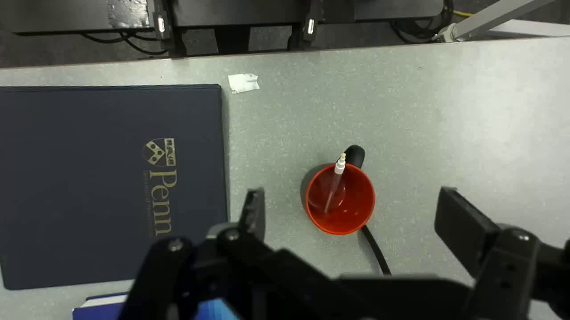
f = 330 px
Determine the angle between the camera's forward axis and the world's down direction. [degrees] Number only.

8

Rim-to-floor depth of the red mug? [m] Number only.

0.06

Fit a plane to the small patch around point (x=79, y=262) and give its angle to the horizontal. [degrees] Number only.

5

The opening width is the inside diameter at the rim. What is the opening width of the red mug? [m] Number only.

0.09

